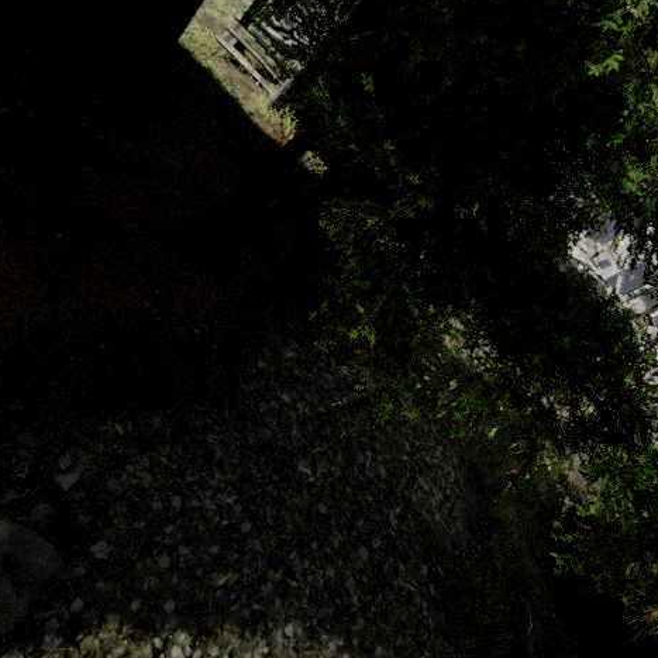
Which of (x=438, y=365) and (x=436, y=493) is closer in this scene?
(x=436, y=493)

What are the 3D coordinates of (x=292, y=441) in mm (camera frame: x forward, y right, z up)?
(8140, -579, -1919)

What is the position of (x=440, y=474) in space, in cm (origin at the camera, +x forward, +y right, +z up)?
(1061, 264, -333)

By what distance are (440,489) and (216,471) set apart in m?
5.55

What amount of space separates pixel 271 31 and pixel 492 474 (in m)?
14.9

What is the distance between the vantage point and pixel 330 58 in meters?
3.17

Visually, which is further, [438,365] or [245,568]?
[438,365]

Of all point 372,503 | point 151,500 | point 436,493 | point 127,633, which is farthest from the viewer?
point 436,493

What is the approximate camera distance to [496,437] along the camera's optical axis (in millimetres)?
13390

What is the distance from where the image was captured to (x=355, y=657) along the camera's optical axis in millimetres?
7023

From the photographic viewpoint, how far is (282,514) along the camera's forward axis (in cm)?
734

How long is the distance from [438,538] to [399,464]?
5.36 ft

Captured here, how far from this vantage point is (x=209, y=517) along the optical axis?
6.57 m

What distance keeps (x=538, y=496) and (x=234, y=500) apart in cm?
1043

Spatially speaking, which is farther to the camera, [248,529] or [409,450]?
[409,450]

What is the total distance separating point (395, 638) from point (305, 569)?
2017 millimetres

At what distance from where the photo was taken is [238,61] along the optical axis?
538 inches

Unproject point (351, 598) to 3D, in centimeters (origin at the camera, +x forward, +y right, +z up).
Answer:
(745, 41, -415)

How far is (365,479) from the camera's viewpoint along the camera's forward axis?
29.1 feet

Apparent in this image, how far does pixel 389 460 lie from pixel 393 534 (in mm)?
1429

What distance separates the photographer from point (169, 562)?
19.7 ft

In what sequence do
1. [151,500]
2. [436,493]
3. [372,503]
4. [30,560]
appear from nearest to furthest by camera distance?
[30,560] → [151,500] → [372,503] → [436,493]

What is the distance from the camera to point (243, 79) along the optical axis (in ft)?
45.0
